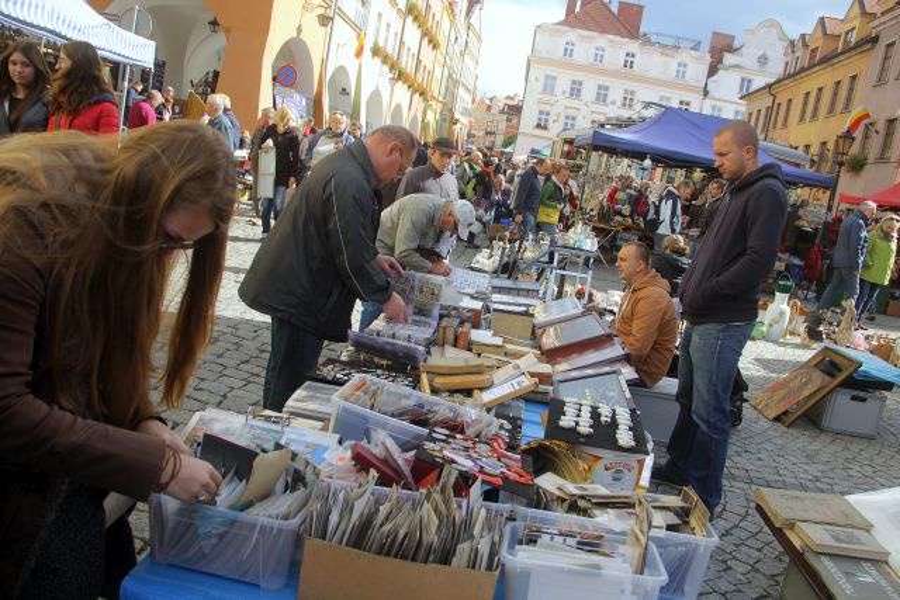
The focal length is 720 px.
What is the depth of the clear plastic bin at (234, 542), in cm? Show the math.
Edges: (149, 532), (299, 554)
True span ≈ 34.1 cm
Span in pixels = √((299 - 149)² + (554 - 532)²) = 152 px
Distance from the camera = focal length · true span / span in pixels = 720 · 34.1 / 152 = 161.5 cm
